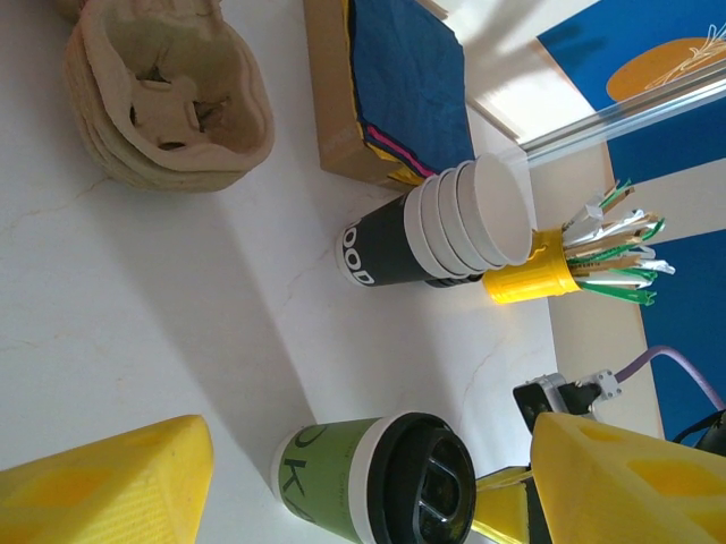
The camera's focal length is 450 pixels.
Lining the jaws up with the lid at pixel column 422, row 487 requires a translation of 3.0 cm right and 14.4 cm down.
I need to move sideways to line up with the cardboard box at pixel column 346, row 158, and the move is 2.0 cm left.
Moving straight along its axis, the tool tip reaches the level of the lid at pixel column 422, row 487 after 10.1 cm.
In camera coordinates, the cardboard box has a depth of 41.4 cm.
